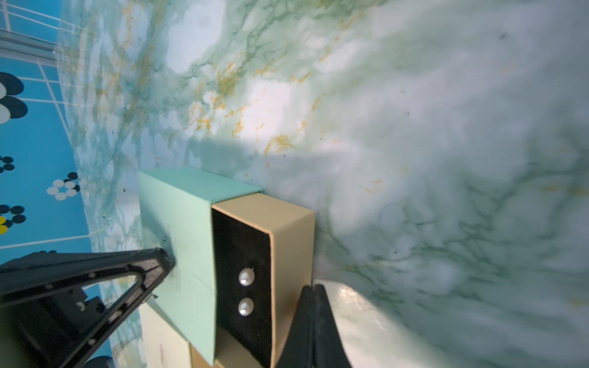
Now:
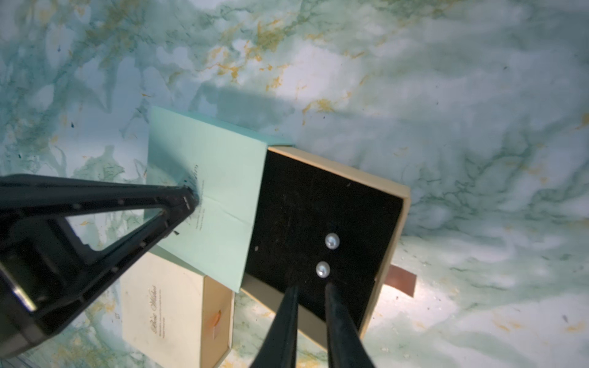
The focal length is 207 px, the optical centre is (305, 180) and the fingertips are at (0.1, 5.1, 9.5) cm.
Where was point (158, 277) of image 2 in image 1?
[161, 336]
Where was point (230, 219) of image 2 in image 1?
[197, 281]
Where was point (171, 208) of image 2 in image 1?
[143, 274]
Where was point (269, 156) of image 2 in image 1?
[214, 213]
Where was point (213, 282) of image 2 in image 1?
[194, 350]
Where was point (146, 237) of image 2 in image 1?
[121, 306]
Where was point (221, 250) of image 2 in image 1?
[195, 315]
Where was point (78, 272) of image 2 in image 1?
[68, 342]
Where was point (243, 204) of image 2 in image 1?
[203, 266]
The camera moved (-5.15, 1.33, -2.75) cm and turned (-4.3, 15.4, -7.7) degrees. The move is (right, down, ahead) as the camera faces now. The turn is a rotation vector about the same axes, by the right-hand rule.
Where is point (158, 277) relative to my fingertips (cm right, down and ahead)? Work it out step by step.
Same point in image 1: (161, 336)
Lens distortion: small
Without the rotation = (161, 336) rotated by (4.3, -15.4, 7.7) degrees = (43, 324)
Parallax in x = 43 − 158 = -115 px
Pixels from centre = 43 − 305 = -262 px
Depth = (focal length × move right − pixels from centre × move ahead) ÷ parallax = (207 × (-5.15) − (-262) × (-2.75)) ÷ (-115) = (-1066.05 − 720.5) ÷ (-115) = -1786.55 ÷ (-115) = 15.5 cm
Right of the camera ≈ -11.2 cm
Down from the camera ≈ 6.9 cm
Offset = (right, down, depth) − fingertips = (-11.2, 6.9, 15.5) − (0.1, 5.1, 9.5) = (-11.3, 1.8, 6.0) cm
Between the fingers? no
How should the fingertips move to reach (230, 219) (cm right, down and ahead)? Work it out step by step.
Same point in image 1: (197, 281)
Lens distortion: small
Without the rotation = (197, 281) rotated by (4.3, -15.4, 7.7) degrees = (103, 260)
Parallax in x = 103 − 230 = -127 px
Pixels from centre = 103 − 305 = -202 px
Depth = (focal length × move right − pixels from centre × move ahead) ÷ parallax = (207 × (-5.15) − (-202) × (-2.75)) ÷ (-127) = (-1066.05 − 555.5) ÷ (-127) = -1621.55 ÷ (-127) = 12.8 cm
Right of the camera ≈ -4.7 cm
Down from the camera ≈ 2.2 cm
Offset = (right, down, depth) − fingertips = (-4.7, 2.2, 12.8) − (0.1, 5.1, 9.5) = (-4.8, -2.9, 3.3) cm
Between the fingers? no
